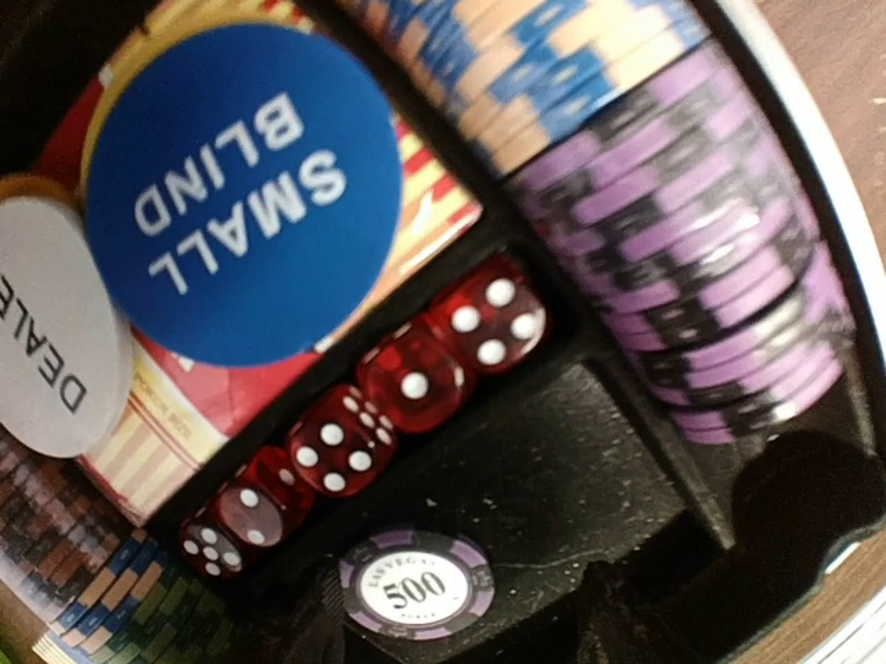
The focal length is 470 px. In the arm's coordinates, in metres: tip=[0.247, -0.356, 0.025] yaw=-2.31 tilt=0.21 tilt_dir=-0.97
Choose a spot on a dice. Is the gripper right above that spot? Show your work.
Dice: at (342, 443)
Where the gripper would land: (457, 564)
Gap right in the picture ≈ -0.022 m
Gap up in the picture ≈ 0.037 m
Picture right, in the arm's axes = (cos(yaw), sin(yaw)) = (cos(-2.31), sin(-2.31)) = (-0.674, -0.739)
Picture up, in the arm's axes = (-sin(yaw), cos(yaw)) = (0.739, -0.674)
Move = gap right × picture right + gap up × picture up = -0.022 × (-0.674, -0.739) + 0.037 × (0.739, -0.674) = (0.042, -0.009) m
Target = tip + move = (0.247, -0.356) + (0.042, -0.009) = (0.289, -0.365) m
Distance to move = √(0.042² + (-0.009)²) = 0.043 m
Lined up (within 0.02 m)? 0.043 ≥ 0.02, so no
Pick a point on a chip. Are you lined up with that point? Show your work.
Chip: at (417, 584)
Where the gripper would land: (457, 564)
Gap right in the picture ≈ -0.010 m
Gap up in the picture ≈ -0.007 m
Picture right, in the arm's axes = (cos(yaw), sin(yaw)) = (cos(-2.31), sin(-2.31)) = (-0.674, -0.739)
Picture up, in the arm's axes = (-sin(yaw), cos(yaw)) = (0.739, -0.674)
Move = gap right × picture right + gap up × picture up = -0.010 × (-0.674, -0.739) + (-0.007) × (0.739, -0.674) = (0.002, 0.012) m
Target = tip + move = (0.247, -0.356) + (0.002, 0.012) = (0.249, -0.344) m
Distance to move = √(0.002² + 0.012²) = 0.012 m
Lined up (within 0.02 m)? 0.012 < 0.02, so yes
